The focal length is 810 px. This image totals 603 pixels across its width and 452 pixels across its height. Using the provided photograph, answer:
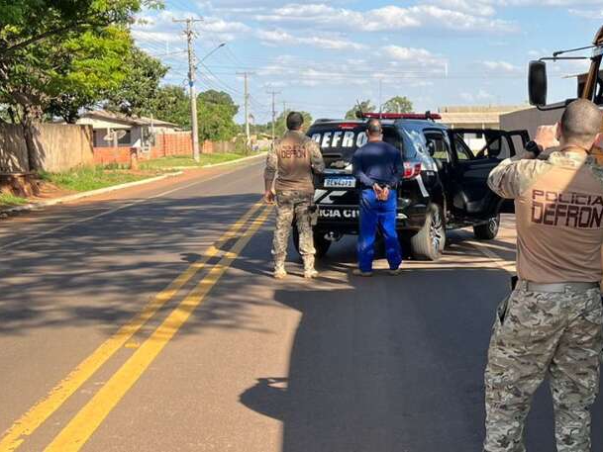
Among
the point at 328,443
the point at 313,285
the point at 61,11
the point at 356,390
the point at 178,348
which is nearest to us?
the point at 328,443

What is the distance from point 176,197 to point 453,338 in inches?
699

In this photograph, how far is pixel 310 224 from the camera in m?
9.38

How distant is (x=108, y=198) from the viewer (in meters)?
25.0

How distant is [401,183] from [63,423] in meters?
5.86

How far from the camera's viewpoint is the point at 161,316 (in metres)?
7.34

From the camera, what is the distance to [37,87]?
2669 cm

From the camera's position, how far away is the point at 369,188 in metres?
9.14

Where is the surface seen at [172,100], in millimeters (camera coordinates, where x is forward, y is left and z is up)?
(73527, 11641, 11373)

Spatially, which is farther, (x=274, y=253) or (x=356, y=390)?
(x=274, y=253)

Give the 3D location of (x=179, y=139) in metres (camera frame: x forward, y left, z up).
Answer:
(70.22, 10.52, 7.44)

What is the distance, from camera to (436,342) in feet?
20.9

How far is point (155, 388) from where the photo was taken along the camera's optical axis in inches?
208

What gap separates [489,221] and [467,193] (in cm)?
125

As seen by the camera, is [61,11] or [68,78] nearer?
[61,11]

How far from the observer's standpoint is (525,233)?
359cm

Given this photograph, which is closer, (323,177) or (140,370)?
(140,370)

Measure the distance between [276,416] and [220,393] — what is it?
22.5 inches

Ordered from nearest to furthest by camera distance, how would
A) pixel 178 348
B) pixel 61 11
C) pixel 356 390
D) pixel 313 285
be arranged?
pixel 356 390, pixel 178 348, pixel 313 285, pixel 61 11

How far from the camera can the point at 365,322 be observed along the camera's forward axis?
279 inches

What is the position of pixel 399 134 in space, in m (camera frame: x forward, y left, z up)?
(9.78, -1.18, 1.11)

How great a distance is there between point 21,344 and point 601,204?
15.6 feet

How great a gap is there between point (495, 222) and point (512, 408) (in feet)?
30.6
